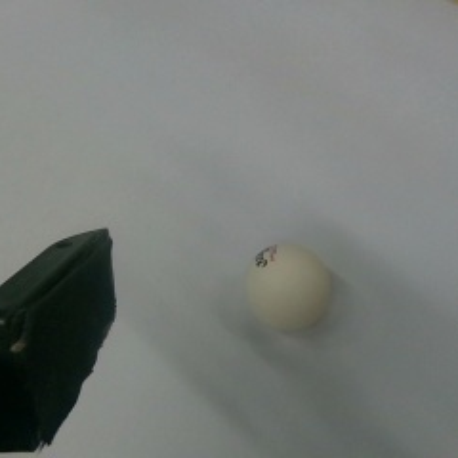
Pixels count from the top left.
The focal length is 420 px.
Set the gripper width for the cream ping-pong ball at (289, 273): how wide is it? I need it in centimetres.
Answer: around 3.6cm
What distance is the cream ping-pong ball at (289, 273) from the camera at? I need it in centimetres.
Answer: around 17.9cm
